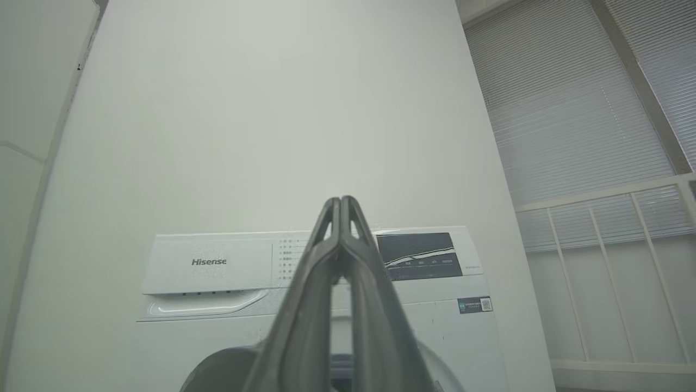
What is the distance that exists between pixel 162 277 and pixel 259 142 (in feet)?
2.321

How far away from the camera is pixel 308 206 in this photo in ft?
3.343

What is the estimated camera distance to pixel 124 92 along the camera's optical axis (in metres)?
1.056

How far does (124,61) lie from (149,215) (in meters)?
0.705

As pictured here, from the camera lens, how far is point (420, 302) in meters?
0.472

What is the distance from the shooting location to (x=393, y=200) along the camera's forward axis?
101.9 centimetres

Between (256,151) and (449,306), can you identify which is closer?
(449,306)

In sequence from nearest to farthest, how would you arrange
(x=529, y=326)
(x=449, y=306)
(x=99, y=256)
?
(x=449, y=306), (x=99, y=256), (x=529, y=326)

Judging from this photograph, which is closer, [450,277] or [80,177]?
[450,277]

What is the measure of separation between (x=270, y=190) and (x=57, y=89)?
0.889m

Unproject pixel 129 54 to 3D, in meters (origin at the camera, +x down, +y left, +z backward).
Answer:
(-0.574, 0.939, -1.113)

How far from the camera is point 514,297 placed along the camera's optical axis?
114.1 cm

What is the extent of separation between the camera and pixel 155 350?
376mm

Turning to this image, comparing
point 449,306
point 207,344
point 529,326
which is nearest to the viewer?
point 207,344

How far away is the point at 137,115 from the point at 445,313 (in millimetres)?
1236

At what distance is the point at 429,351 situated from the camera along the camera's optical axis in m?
0.448

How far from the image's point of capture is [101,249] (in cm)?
86.1

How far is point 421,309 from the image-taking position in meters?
0.469

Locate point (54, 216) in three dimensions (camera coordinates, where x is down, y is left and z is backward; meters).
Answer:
(0.099, 0.990, -0.857)

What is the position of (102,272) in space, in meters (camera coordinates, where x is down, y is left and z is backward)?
(0.279, 0.798, -0.841)

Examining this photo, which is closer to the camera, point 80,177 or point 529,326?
point 80,177

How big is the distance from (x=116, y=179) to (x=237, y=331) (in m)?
0.888

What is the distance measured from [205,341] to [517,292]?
1.245 meters
